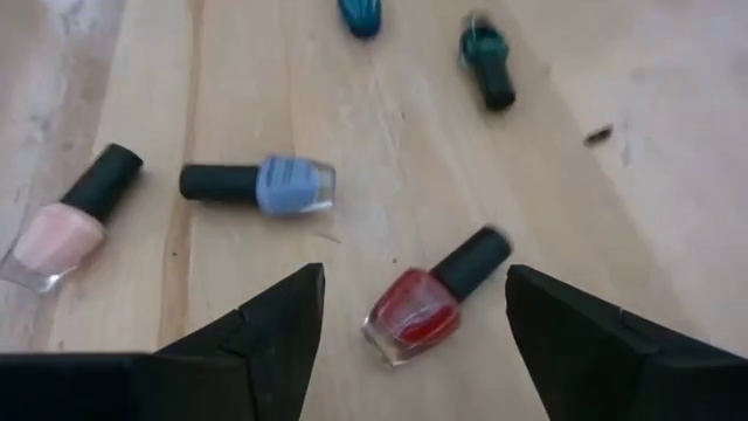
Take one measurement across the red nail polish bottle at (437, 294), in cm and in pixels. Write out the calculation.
Physical span ≈ 6.3 cm
Edges: (375, 347), (504, 238)
Span in the image = √((504 - 375)² + (347 - 238)²) = 169 px
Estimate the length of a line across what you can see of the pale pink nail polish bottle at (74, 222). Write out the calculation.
Physical span ≈ 2.3 cm
Edges: (56, 203), (96, 246)
Span in the image = √((96 - 56)² + (246 - 203)²) = 59 px
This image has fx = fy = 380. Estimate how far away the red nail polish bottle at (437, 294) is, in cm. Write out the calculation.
Depth = focal length · physical span / span in the image = 380 · 6.3 / 169 = 14.2 cm
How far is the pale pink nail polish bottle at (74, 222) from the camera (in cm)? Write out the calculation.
Depth = focal length · physical span / span in the image = 380 · 2.3 / 59 = 14.8 cm
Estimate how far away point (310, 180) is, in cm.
15.3
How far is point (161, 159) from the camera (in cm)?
17.5
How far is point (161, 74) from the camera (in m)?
0.20
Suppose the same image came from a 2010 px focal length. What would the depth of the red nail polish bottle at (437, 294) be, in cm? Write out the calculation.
Depth = focal length · physical span / span in the image = 2010 · 6.3 / 169 = 74.9 cm
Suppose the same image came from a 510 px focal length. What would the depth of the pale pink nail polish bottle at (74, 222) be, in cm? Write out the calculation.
Depth = focal length · physical span / span in the image = 510 · 2.3 / 59 = 19.9 cm
